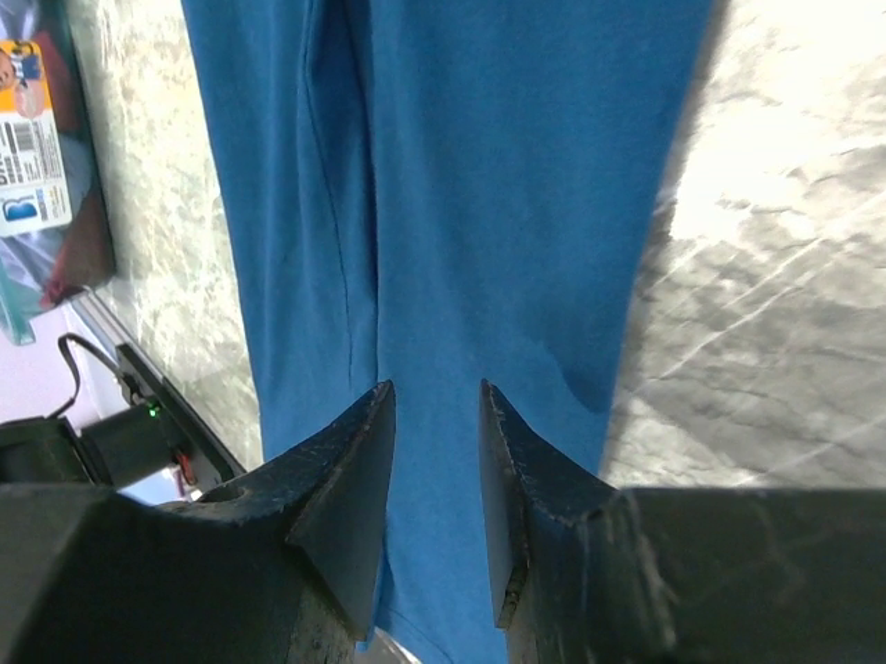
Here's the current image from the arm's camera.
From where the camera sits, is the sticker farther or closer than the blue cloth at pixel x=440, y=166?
Farther
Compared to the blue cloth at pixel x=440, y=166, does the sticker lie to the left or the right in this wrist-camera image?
Left
